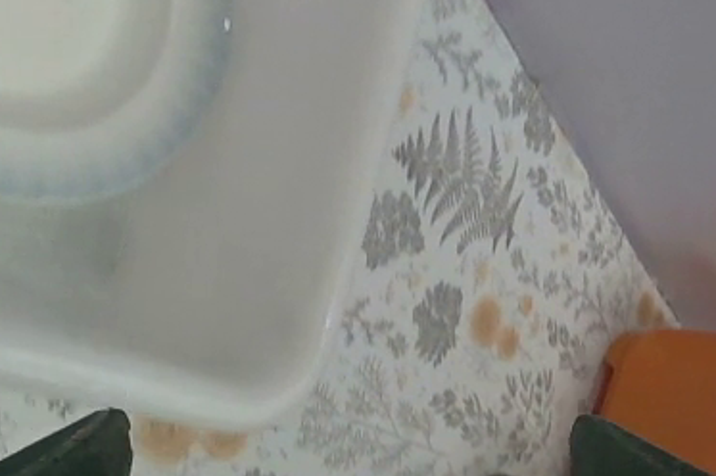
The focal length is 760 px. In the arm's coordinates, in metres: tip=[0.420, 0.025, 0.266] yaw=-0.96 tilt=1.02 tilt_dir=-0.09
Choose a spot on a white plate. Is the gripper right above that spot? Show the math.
White plate: at (18, 27)
Going straight down, the gripper lands at: (72, 351)
Error right in the picture ~ 0.040 m, ignoring height (the point only appears left of the landing spot because of the viewpoint)
Error up in the picture ~ 0.120 m
Picture right, in the arm's axes = (cos(yaw), sin(yaw)) = (cos(-0.96), sin(-0.96)) = (0.574, -0.819)
Picture up, in the arm's axes = (-sin(yaw), cos(yaw)) = (0.819, 0.574)
Move = error right * picture right + error up * picture up = 0.040 * (0.574, -0.819) + 0.120 * (0.819, 0.574) = (0.121, 0.036) m
Goal = tip + move = (0.420, 0.025) + (0.121, 0.036) = (0.541, 0.061) m
Distance to move = sqrt(0.121**2 + 0.036**2) = 0.126 m
Lined up (within 0.02 m)? 0.126 >= 0.02, so no
